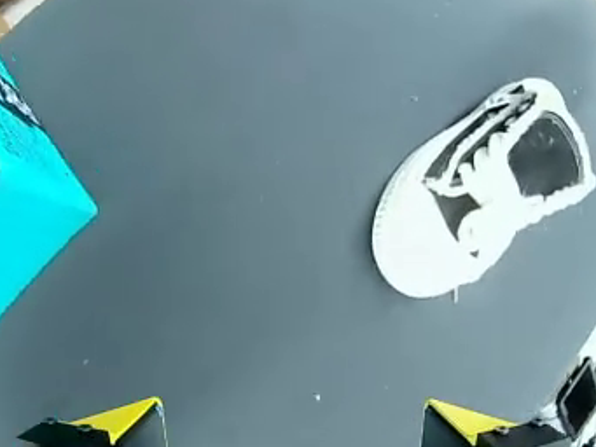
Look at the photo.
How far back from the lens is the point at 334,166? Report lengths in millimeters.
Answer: 293 mm
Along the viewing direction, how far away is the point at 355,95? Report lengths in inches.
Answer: 11.9 in
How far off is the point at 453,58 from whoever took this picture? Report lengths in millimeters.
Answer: 327 mm
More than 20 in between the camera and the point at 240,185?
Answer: no
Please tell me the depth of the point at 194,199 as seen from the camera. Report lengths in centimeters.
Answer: 27.2 cm
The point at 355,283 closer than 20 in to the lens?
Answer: yes
